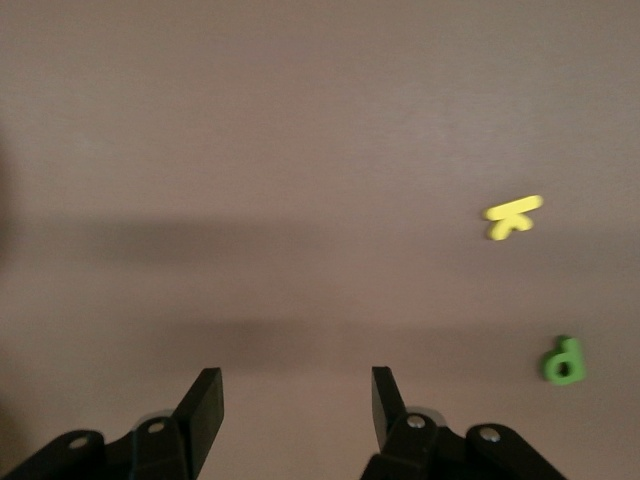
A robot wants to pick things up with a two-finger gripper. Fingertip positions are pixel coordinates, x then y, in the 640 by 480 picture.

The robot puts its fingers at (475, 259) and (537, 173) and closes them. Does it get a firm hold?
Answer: No

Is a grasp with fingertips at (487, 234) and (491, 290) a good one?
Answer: No

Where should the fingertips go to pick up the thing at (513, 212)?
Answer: [[501, 185], [519, 245]]

